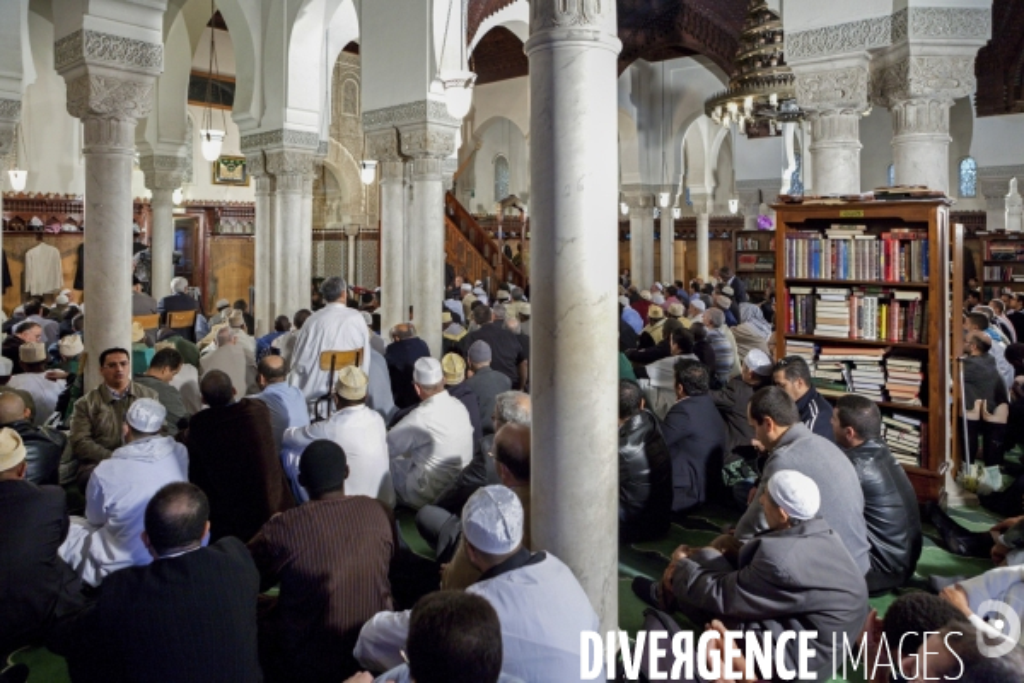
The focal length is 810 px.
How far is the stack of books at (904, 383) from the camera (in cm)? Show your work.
Endpoints: (905, 356), (905, 404)
Physical size ≈ 28.4 cm
Size in pixels = 404 - 356 = 48 px
Distance = focal length * physical size / size in pixels = 810 * 28.4 / 48 = 479.2 cm
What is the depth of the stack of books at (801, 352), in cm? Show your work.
Endpoints: (785, 353), (816, 353)
Physical size ≈ 20.3 cm
Size in pixels = 816 - 785 = 31 px
Distance = focal length * physical size / size in pixels = 810 * 20.3 / 31 = 530.4 cm
